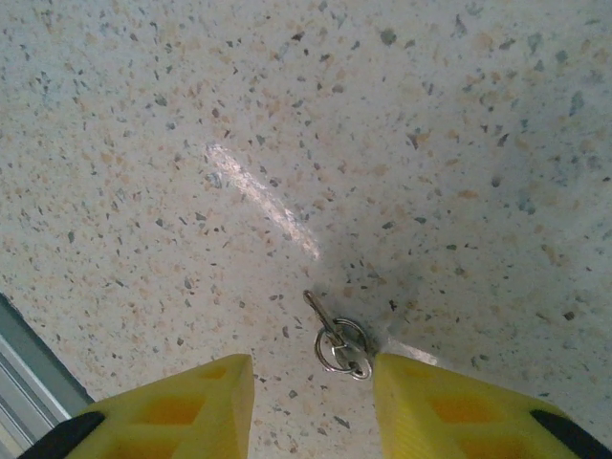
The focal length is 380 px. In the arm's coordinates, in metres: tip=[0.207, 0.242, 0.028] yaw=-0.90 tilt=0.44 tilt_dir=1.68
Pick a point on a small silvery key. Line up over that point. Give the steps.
Small silvery key: pixel (351, 348)
Going straight down, the gripper lands at: (337, 336)
Offset right in the picture ≈ 0.004 m
Offset up in the picture ≈ -0.003 m
Picture right, in the arm's axes = (cos(yaw), sin(yaw)) = (cos(-0.90), sin(-0.90)) = (0.622, -0.783)
Picture up, in the arm's axes = (-sin(yaw), cos(yaw)) = (0.783, 0.622)
Move = offset right × picture right + offset up × picture up = 0.004 × (0.622, -0.783) + (-0.003) × (0.783, 0.622) = (0.000, -0.005) m
Goal = tip + move = (0.207, 0.242) + (0.000, -0.005) = (0.207, 0.237) m
Length of the move = √(0.000² + (-0.005)²) = 0.005 m
Lined up already (within 0.02 m)? 0.005 < 0.02, so yes
